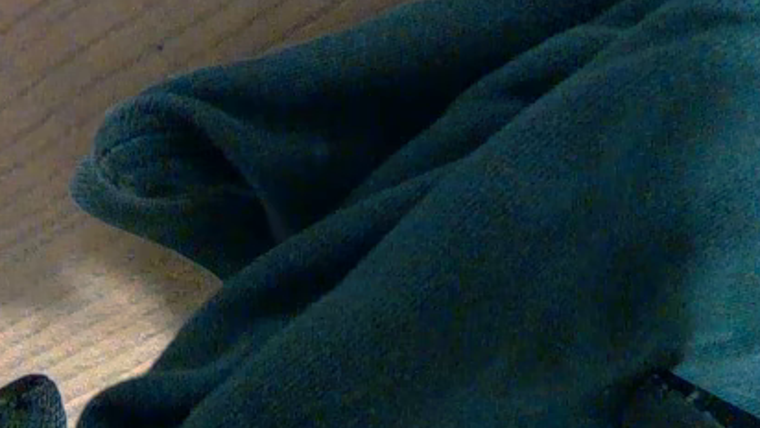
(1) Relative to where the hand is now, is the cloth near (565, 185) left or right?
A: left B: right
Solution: B
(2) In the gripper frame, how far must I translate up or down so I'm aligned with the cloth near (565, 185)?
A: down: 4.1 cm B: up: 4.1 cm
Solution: B
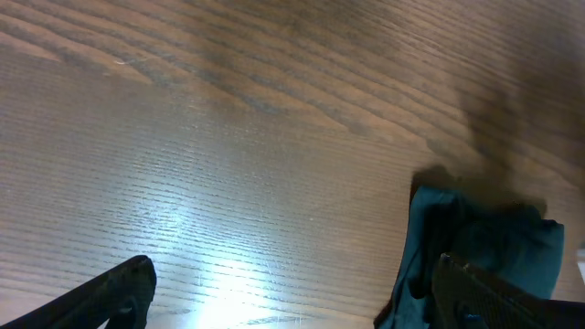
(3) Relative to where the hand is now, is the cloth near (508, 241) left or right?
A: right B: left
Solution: A
